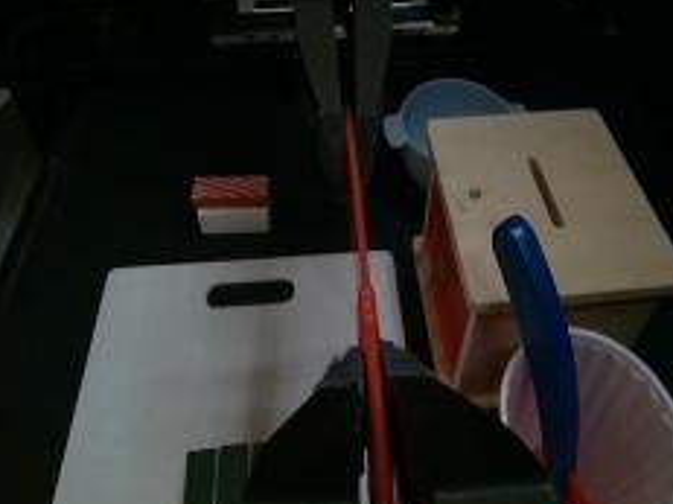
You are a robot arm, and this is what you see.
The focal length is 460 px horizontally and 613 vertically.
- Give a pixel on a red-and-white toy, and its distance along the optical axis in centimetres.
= column 234, row 208, 44.7 centimetres
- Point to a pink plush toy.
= No pink plush toy in view
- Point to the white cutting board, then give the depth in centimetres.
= column 182, row 383, 37.6 centimetres
